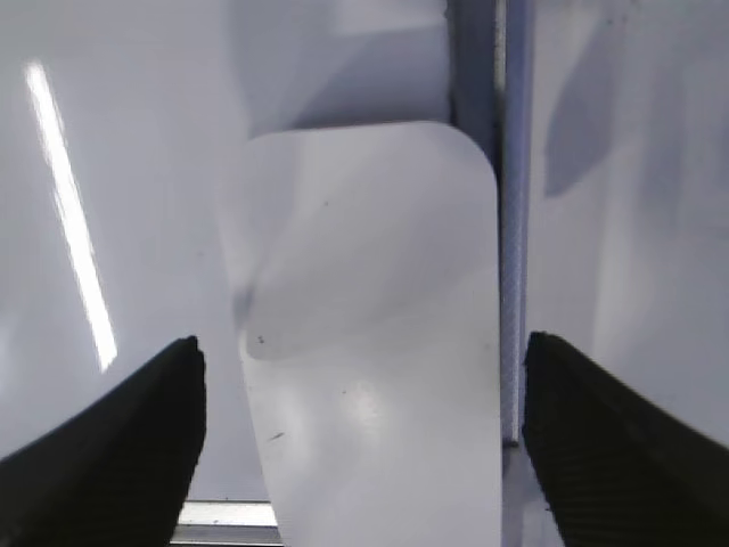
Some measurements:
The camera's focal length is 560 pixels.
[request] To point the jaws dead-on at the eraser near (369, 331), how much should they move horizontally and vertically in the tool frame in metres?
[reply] 0.002 right, 0.003 up
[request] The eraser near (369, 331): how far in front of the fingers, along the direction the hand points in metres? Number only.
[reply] 0.011
